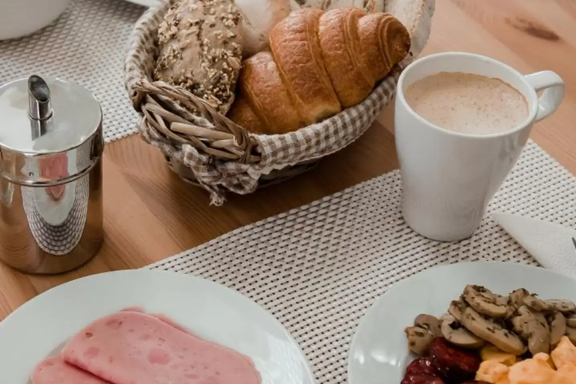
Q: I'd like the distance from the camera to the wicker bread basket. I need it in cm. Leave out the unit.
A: 102.9
